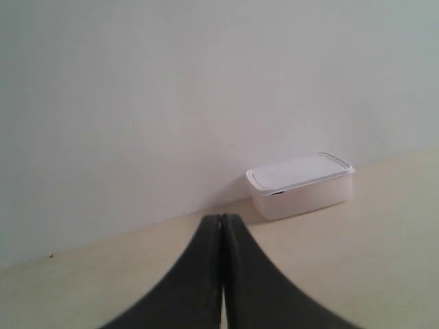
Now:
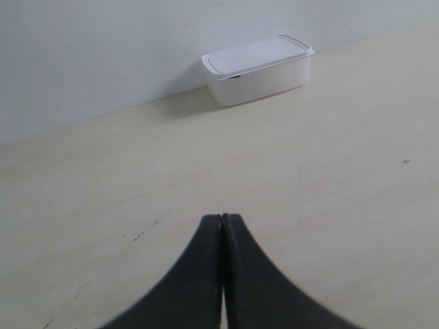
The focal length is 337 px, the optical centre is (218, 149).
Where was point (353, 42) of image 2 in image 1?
[393, 158]
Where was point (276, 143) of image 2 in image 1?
[324, 263]
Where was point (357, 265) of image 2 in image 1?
out of view
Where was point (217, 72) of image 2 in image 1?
[261, 187]
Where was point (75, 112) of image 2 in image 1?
[127, 221]
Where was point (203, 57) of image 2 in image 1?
[247, 172]
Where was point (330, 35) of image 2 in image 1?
[369, 151]
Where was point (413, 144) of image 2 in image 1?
out of view
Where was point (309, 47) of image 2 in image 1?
[349, 166]
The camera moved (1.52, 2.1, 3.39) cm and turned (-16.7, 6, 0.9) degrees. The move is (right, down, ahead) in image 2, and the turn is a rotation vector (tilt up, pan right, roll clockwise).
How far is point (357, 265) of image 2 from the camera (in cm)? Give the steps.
Same point in image 1: out of view, so can't triangulate
Estimated depth ≈ 29.6 cm
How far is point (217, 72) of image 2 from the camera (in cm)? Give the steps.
Same point in image 1: (261, 187)
Lens distortion: small
Corrected for the turn = (261, 187) rotated by (16.7, -6, -0.9) degrees = (225, 88)
Parallax in y = 88 - 72 = 16 px
Pixels from centre = 88 - 149 = -61 px
Depth = (focal length × move down - pixels from centre × move ahead) / parallax = (337 × 2.1 - (-61) × 3.39) / 16 = (707.7 - (-206.79)) / 16 = 914.49 / 16 = 57.2 cm
